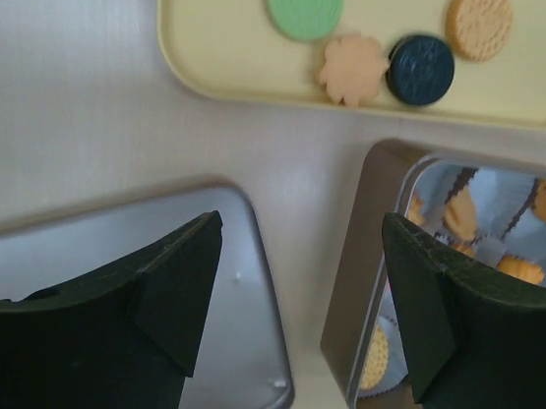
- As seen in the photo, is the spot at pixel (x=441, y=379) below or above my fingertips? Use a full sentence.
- In the photo, the spot at pixel (x=441, y=379) is below the fingertips.
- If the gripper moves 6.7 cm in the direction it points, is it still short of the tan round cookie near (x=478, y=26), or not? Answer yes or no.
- yes
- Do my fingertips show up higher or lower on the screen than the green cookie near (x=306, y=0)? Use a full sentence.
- The fingertips are lower in the frame.
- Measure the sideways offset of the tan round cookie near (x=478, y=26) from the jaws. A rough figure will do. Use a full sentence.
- Measured sideways from the fingers, the position of the tan round cookie near (x=478, y=26) is 11 cm right.
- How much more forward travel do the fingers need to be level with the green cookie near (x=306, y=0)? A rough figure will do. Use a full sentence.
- Projected onto the approach axis, the distance from the fingertips to the green cookie near (x=306, y=0) comes to 13 cm.
